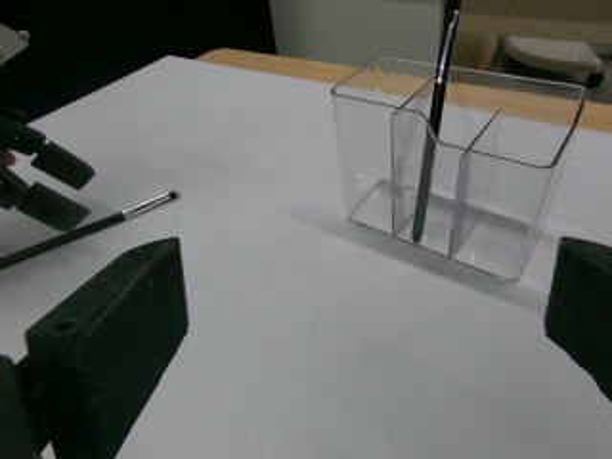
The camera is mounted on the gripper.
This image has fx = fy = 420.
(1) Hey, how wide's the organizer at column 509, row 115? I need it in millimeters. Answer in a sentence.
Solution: The estimated width of the organizer at column 509, row 115 is 125 mm.
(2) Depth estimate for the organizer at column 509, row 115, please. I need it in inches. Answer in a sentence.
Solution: The organizer at column 509, row 115 has a depth from the camera of 9.7 in.
